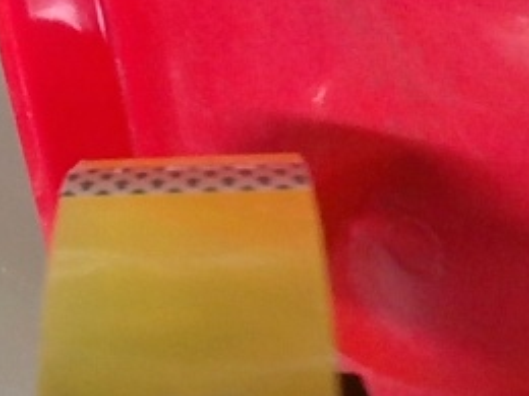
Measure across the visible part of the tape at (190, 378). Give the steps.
True size: about 5.2 cm
Opposite edges: (39, 376), (338, 376)
Apparent size = 338 - 39 = 299 px
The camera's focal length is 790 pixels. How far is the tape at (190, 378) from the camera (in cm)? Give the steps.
Distance = focal length * true size / apparent size = 790 * 5.2 / 299 = 13.7 cm
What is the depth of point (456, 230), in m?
0.178
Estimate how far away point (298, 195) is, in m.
0.158
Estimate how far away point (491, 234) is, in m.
0.171
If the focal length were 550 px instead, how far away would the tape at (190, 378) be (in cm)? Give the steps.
Distance = focal length * true size / apparent size = 550 * 5.2 / 299 = 9.6 cm
